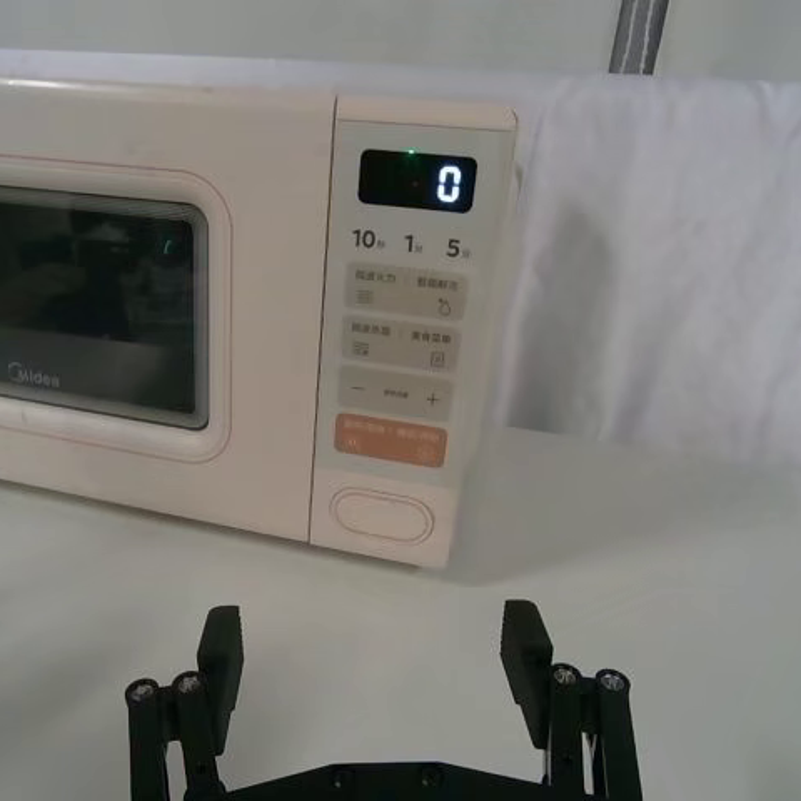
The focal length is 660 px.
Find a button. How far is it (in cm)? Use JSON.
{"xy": [369, 513], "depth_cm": 36.4}
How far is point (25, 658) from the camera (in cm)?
30.6
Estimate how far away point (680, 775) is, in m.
0.275
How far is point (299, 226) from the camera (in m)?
0.316
